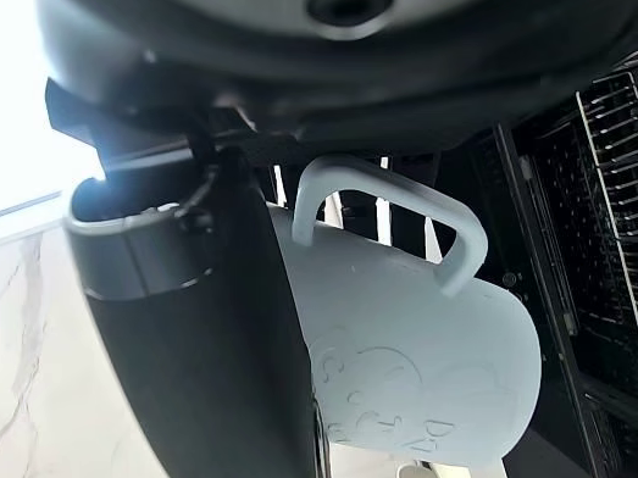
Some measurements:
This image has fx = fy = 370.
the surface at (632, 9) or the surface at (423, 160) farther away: The surface at (423, 160)
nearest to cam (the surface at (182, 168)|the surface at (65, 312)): The surface at (182, 168)
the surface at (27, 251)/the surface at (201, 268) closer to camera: The surface at (201, 268)
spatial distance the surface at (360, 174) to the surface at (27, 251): 1.025 metres
